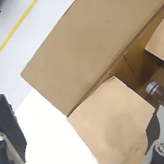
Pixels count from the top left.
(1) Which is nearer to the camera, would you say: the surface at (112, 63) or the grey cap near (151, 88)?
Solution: the surface at (112, 63)
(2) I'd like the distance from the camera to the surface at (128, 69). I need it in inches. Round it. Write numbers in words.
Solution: twelve inches
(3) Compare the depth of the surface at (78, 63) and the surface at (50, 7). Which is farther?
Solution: the surface at (50, 7)
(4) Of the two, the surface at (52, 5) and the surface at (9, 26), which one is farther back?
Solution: the surface at (9, 26)
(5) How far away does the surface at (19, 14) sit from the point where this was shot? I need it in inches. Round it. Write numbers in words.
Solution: eighty-eight inches
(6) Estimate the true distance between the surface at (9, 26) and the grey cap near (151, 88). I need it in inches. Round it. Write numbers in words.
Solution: ninety-seven inches
